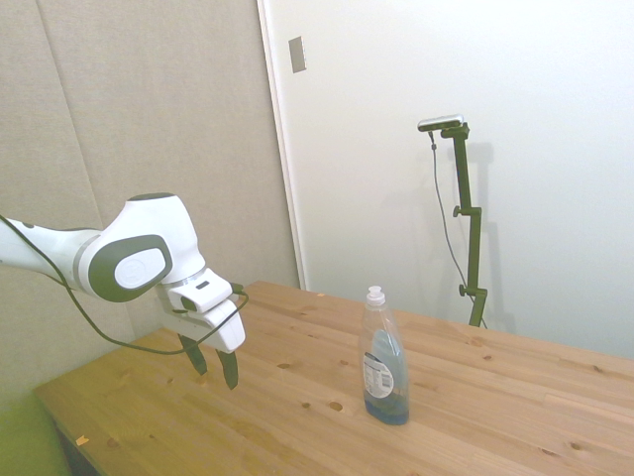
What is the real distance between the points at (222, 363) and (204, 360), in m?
0.098
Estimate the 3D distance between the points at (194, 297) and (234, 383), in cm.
18.7
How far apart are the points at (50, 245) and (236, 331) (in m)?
0.283
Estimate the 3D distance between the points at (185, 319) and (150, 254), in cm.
16.2
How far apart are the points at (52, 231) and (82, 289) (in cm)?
10.4
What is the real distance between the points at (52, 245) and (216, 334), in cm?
25.9
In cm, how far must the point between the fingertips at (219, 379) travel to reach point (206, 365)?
4.3
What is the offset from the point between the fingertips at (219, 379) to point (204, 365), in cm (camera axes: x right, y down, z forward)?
-3.3, -1.7, 2.2
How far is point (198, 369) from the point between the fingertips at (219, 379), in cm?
4.5
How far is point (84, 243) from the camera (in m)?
0.504
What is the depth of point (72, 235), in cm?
54.6
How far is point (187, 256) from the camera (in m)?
0.580
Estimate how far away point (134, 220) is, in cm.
52.4
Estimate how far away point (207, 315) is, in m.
0.566
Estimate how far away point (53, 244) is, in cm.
54.1
